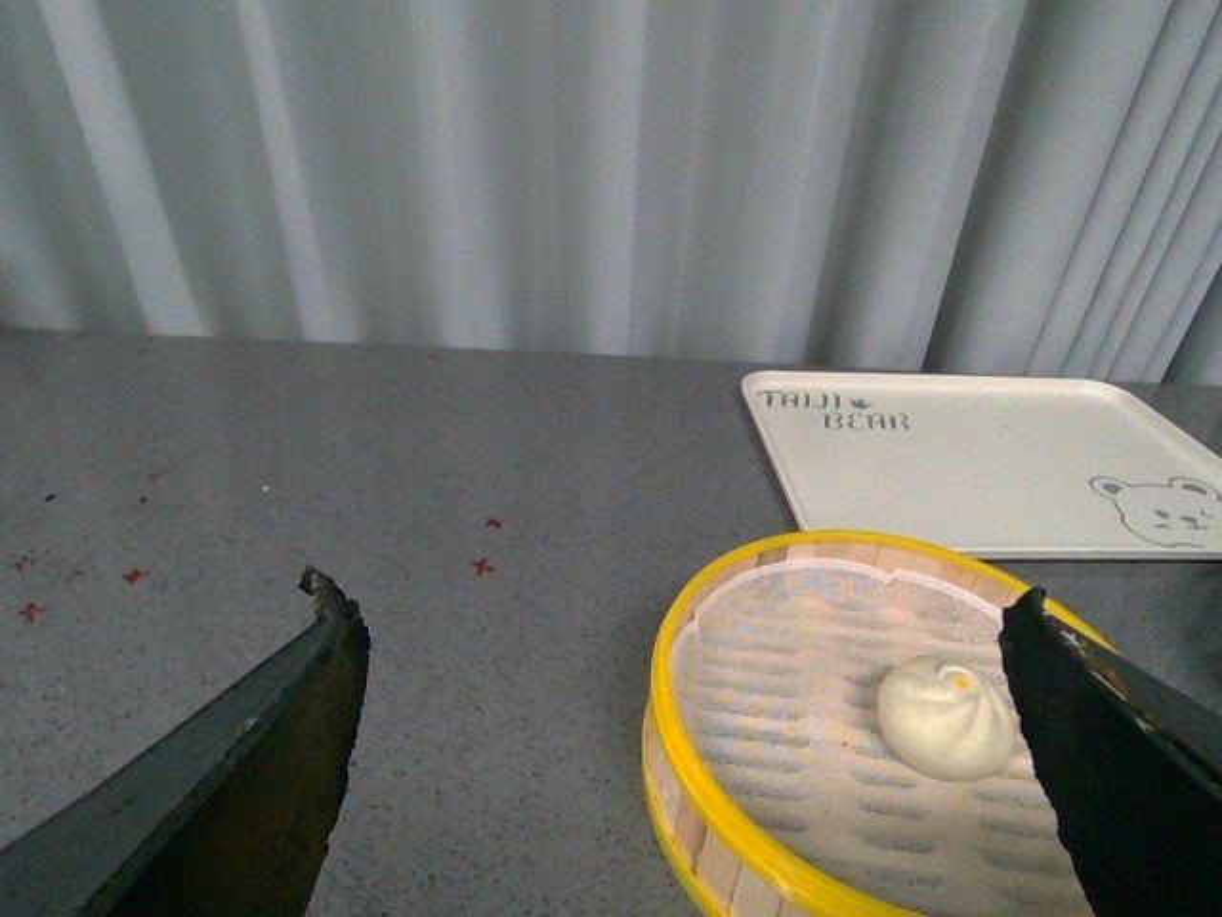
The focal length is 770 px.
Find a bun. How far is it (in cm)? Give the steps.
Pixel: (949, 717)
Edge pixels: (904, 761), (985, 680)
Span in pixels = √((985 − 904)² + (761 − 680)²) = 115 px
Physical span ≈ 5.2 cm
Depth = focal length × physical span / span in pixels = 770 × 5.2 / 115 = 34.8 cm
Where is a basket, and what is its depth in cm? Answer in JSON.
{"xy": [673, 717], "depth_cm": 29.3}
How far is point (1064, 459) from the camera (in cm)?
63.3
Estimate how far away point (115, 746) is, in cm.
35.8
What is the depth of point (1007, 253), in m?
0.704
